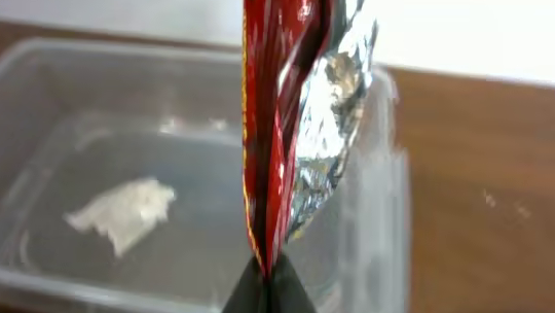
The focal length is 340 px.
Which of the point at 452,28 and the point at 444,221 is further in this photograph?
the point at 452,28

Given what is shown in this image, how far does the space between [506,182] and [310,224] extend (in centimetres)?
19.7

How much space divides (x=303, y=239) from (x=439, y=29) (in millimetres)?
279

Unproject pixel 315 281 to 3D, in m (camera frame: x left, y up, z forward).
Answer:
(-0.031, -0.103, 0.276)

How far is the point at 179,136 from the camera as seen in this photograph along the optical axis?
37.3 centimetres

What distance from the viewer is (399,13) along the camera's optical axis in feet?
1.209

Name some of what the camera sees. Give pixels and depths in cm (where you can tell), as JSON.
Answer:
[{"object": "white tissue", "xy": [123, 213], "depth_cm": 31.9}, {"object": "red snack wrapper", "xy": [289, 100]}]

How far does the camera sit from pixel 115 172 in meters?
0.347

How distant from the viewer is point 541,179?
1.067 ft

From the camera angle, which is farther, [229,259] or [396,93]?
[396,93]

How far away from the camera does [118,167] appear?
1.151ft

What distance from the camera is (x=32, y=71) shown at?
34.6 cm

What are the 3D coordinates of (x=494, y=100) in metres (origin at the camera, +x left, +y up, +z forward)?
(-0.252, 0.065, 0.386)

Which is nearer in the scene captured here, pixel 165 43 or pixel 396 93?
pixel 396 93

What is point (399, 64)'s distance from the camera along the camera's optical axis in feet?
1.381

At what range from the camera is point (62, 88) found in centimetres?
37.1

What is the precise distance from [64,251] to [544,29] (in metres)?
0.525

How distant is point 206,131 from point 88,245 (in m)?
0.161
